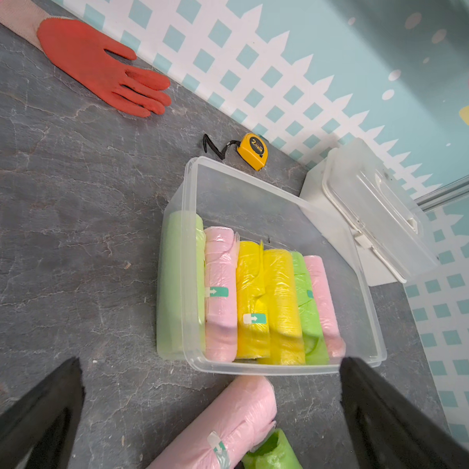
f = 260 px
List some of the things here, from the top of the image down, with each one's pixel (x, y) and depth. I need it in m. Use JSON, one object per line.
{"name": "yellow tape measure", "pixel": [251, 148], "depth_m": 0.476}
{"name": "white plastic storage box", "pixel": [385, 222], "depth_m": 0.472}
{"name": "pink plastic bag roll", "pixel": [222, 245], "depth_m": 0.306}
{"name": "green plastic bag roll", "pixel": [169, 334], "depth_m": 0.235}
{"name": "yellow plastic bag roll", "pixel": [253, 336], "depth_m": 0.286}
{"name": "yellow plastic bag roll", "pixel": [287, 341], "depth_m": 0.307}
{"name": "pink plastic bag roll", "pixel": [336, 346], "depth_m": 0.357}
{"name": "green plastic bag roll", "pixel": [316, 353], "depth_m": 0.323}
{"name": "pink plastic bag roll", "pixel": [241, 418], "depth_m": 0.244}

